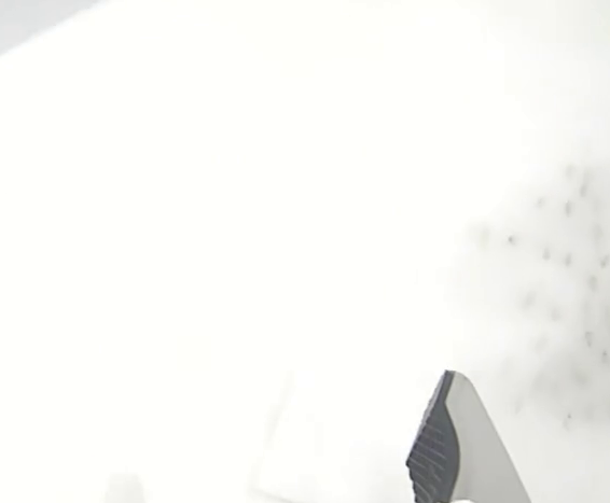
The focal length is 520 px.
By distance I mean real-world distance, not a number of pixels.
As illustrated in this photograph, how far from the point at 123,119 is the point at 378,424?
0.754 feet

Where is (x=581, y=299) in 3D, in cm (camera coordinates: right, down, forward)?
(13.1, 2.5, 27.4)

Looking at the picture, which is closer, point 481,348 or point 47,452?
point 47,452

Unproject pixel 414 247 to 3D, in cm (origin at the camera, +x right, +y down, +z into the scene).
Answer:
(5.4, -0.1, 28.2)

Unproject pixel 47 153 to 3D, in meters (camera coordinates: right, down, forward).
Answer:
(-0.153, -0.062, 0.301)

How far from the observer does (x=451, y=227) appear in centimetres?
29.0

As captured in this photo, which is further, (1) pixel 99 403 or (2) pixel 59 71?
(2) pixel 59 71

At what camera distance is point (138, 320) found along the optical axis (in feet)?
0.827

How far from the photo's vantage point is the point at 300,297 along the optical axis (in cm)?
26.4

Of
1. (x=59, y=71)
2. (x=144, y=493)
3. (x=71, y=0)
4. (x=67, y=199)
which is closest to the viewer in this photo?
(x=144, y=493)

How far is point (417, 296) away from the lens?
269mm

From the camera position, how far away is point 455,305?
267 mm

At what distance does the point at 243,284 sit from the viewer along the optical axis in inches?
10.48

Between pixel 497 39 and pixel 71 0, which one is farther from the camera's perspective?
pixel 71 0

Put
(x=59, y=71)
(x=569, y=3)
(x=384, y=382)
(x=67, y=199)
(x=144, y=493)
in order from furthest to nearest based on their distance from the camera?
(x=569, y=3) → (x=59, y=71) → (x=67, y=199) → (x=384, y=382) → (x=144, y=493)

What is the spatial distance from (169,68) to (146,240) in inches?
4.94

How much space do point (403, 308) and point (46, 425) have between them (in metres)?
0.183

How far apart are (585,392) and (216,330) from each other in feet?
0.561

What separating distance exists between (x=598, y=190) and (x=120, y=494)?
0.288m

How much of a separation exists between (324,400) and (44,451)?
0.446 ft

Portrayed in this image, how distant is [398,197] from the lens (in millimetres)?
298

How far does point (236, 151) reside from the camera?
309mm

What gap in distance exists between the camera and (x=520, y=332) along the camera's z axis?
0.263 m
